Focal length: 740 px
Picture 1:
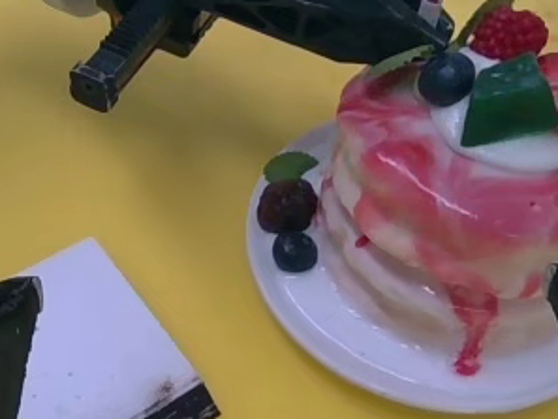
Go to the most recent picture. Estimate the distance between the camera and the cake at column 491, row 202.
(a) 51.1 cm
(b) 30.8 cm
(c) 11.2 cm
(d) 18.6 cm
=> (d)
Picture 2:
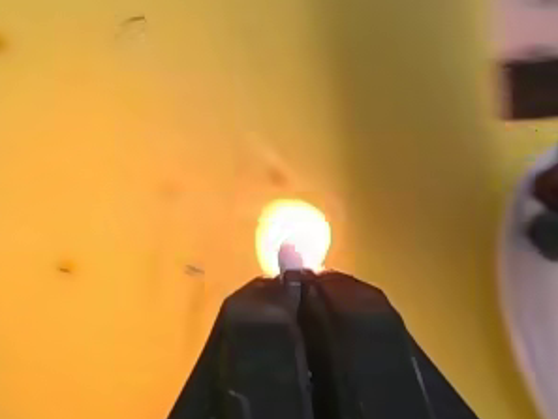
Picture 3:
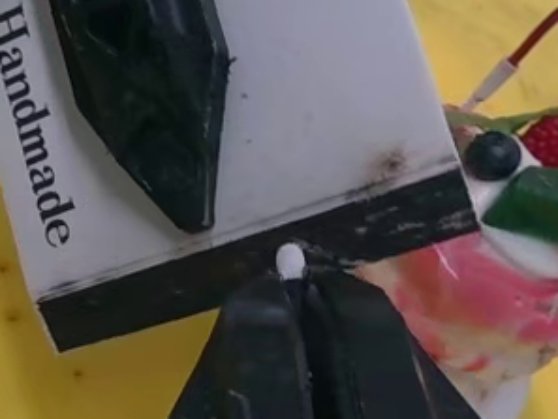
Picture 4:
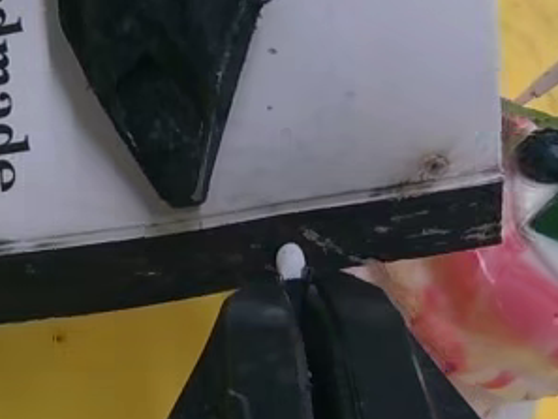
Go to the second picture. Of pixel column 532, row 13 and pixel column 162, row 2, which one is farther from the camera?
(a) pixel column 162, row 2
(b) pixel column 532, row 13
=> (a)
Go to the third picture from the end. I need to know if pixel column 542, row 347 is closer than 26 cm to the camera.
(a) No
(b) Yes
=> (b)
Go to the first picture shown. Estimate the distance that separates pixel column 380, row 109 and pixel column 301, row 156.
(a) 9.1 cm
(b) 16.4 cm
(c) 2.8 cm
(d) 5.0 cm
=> (d)
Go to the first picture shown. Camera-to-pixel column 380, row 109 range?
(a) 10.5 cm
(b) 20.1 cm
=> (b)
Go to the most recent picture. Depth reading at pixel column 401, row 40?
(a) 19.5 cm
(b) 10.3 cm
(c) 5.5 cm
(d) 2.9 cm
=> (b)
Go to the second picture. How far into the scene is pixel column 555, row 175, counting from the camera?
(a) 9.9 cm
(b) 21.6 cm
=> (b)
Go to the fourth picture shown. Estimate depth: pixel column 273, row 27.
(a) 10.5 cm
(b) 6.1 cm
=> (a)
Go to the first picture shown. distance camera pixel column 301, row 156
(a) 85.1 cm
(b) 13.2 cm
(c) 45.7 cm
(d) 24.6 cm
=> (d)
